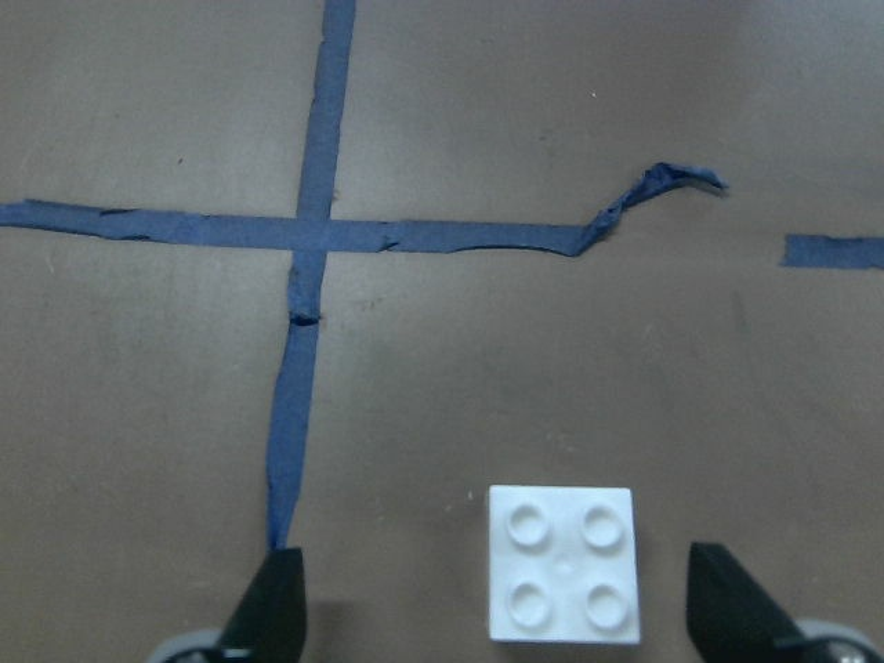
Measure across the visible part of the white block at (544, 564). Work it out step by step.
Actual span ≈ 3.1 cm
Edges: (491, 564), (634, 564)
Span in pixels = 634 - 491 = 143 px
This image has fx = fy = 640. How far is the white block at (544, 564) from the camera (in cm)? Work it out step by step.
Depth = focal length · actual span / span in pixels = 640 · 3.1 / 143 = 13.9 cm
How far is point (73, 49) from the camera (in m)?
0.211
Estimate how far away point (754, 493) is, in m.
0.163
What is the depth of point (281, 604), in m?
0.126
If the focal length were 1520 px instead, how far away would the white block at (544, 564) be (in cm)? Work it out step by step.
Depth = focal length · actual span / span in pixels = 1520 · 3.1 / 143 = 33.0 cm
